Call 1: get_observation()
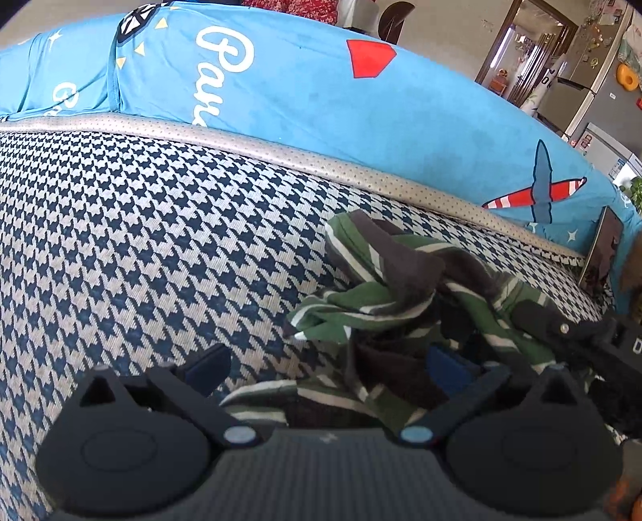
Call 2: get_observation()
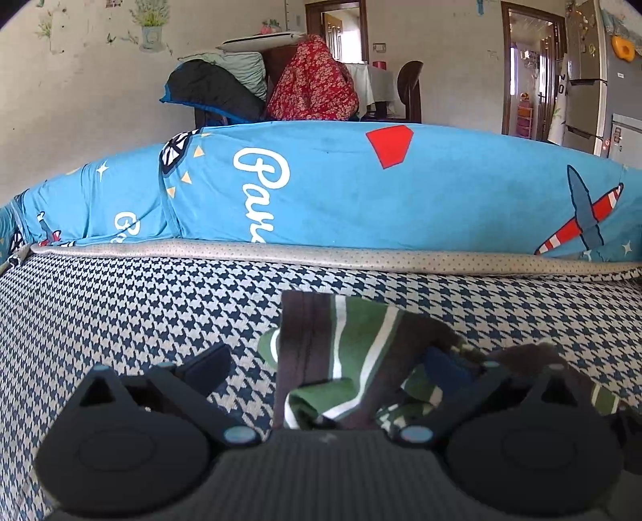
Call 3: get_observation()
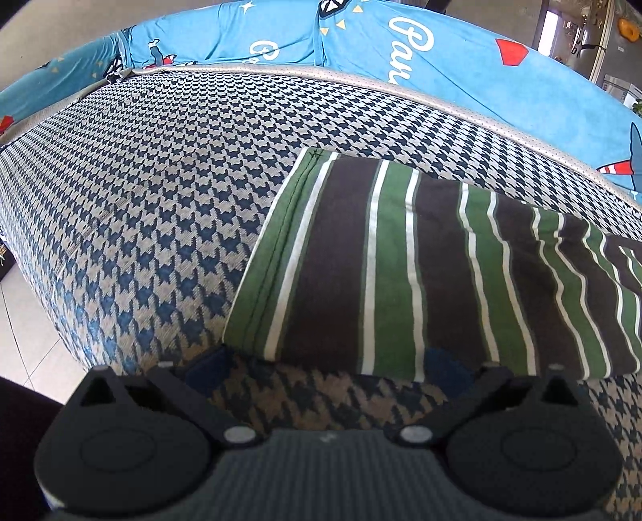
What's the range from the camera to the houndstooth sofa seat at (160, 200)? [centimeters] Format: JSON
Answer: {"value_cm": 23.8}
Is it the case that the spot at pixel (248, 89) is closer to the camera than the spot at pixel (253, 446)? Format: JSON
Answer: {"value": false}
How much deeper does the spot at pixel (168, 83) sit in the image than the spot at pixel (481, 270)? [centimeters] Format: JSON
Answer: {"value_cm": 27.3}
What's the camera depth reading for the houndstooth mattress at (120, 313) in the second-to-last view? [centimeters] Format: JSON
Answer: {"value_cm": 33.1}
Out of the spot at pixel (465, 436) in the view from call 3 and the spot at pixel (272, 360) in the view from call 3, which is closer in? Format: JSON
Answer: {"value": "spot at pixel (465, 436) in the view from call 3"}
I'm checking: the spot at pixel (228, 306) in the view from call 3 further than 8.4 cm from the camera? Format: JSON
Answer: {"value": true}
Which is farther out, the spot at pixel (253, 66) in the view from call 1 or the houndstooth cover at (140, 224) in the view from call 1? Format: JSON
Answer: {"value": "spot at pixel (253, 66) in the view from call 1"}
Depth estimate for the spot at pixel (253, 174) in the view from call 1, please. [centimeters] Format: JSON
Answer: {"value_cm": 30.3}
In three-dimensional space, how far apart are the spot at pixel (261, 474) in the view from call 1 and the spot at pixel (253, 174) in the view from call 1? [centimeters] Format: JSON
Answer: {"value_cm": 30.4}
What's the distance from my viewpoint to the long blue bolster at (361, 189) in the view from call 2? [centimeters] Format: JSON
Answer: {"value_cm": 37.4}
